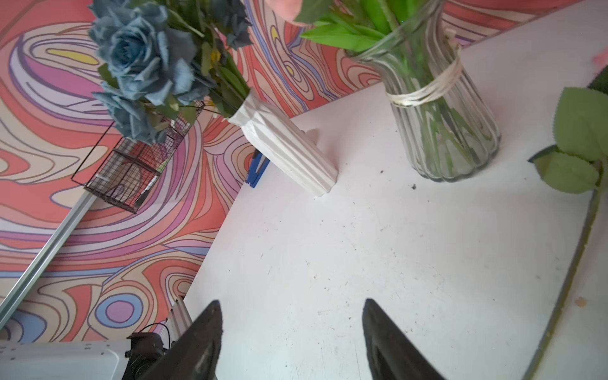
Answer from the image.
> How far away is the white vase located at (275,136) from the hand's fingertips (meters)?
0.318m
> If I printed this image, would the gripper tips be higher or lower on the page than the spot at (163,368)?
Higher
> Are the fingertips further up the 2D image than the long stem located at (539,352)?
Yes
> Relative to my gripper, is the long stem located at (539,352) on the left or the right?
Right
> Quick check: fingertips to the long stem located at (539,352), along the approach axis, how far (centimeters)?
4.3cm
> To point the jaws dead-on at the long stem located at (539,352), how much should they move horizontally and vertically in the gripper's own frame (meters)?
0.208m right, 0.109m down
